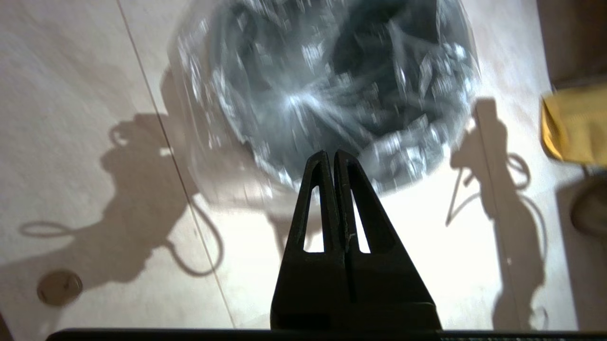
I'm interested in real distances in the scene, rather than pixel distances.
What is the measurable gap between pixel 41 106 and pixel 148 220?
235mm

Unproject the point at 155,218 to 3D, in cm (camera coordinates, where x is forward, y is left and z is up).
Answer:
(52.0, 24.4, -7.4)

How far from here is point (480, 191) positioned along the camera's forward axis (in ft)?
2.278

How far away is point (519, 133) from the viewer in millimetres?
710

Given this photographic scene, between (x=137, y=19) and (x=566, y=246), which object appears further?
(x=566, y=246)

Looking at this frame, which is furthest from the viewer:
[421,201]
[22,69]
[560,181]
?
[560,181]

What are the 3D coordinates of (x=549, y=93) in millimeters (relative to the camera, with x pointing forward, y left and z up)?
(692, -566, 186)

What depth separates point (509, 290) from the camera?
2.406ft

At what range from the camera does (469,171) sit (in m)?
0.683

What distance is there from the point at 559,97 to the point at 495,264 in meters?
0.395

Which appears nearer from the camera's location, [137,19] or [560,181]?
[137,19]

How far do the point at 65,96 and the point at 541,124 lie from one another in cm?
94.8

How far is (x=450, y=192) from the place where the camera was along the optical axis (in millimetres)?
674

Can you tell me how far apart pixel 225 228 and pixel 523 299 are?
2.424 ft

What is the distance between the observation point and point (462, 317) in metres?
0.700

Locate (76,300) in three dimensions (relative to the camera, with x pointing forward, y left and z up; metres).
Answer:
(0.495, 0.361, -0.202)

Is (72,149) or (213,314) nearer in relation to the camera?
(72,149)

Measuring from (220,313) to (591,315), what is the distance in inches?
37.77

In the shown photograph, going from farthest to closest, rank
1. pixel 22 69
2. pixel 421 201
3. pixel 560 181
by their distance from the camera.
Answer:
pixel 560 181 > pixel 421 201 > pixel 22 69

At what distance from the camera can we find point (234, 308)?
0.561m

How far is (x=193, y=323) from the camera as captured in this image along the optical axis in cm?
54.2

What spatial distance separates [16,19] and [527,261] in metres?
1.106

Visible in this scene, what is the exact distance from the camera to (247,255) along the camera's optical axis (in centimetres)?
56.4
